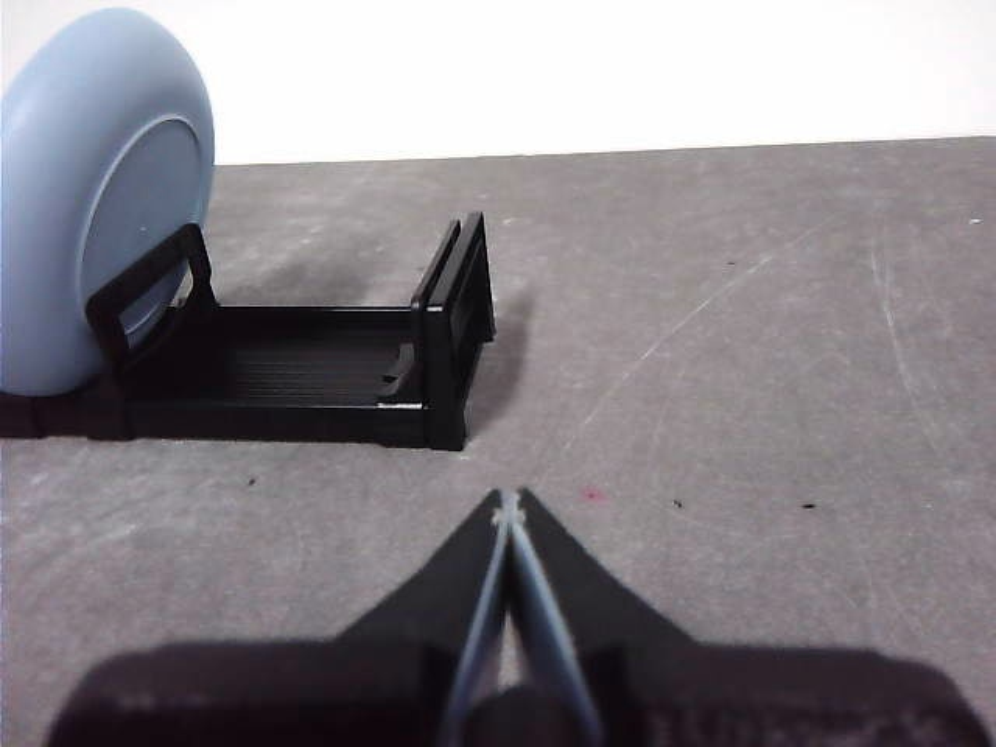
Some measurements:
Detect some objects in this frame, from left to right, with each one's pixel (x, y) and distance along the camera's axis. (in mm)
light blue bowl: [108, 129]; 300 mm
black plastic rack: [389, 375]; 372 mm

